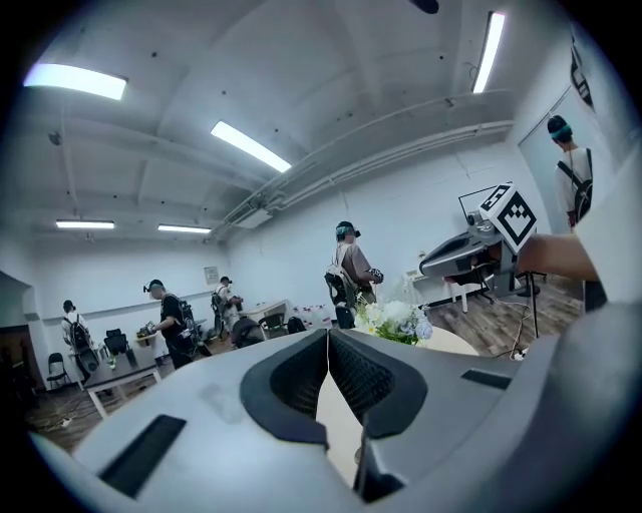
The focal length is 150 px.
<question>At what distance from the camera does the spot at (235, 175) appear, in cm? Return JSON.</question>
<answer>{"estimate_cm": 243.5}</answer>
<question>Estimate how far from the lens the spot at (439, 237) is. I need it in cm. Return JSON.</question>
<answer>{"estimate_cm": 225.2}</answer>
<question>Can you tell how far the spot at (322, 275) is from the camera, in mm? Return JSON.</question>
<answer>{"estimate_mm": 3113}</answer>
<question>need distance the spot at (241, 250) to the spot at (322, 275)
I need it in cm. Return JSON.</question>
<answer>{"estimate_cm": 273.2}</answer>
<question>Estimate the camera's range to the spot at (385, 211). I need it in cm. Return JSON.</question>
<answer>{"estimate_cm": 263.2}</answer>
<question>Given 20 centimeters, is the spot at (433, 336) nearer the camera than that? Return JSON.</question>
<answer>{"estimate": false}</answer>
